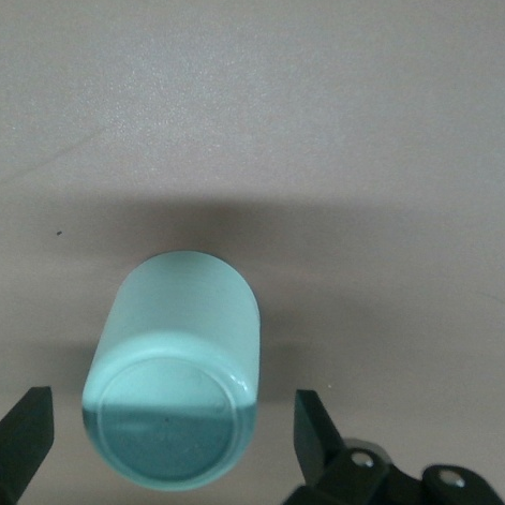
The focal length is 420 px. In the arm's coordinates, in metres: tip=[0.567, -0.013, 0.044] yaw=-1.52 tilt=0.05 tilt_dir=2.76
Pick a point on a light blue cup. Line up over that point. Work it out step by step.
Light blue cup: at (171, 391)
Spot straight below the gripper: (178, 400)
Gap right in the picture: about 0.000 m
Gap up in the picture: about 0.022 m
Picture right, in the arm's axes = (cos(yaw), sin(yaw)) = (cos(-1.52), sin(-1.52)) = (0.051, -0.999)
Picture up, in the arm's axes = (-sin(yaw), cos(yaw)) = (0.999, 0.051)
Move = gap right * picture right + gap up * picture up = 0.000 * (0.051, -0.999) + 0.022 * (0.999, 0.051) = (0.022, 0.001) m
Target = tip + move = (0.567, -0.013) + (0.022, 0.001) = (0.589, -0.012) m
Distance to move = sqrt(0.022^2 + 0.001^2) = 0.022 m
Lined up to begin with (within 0.02 m)? 0.022 >= 0.02, so no
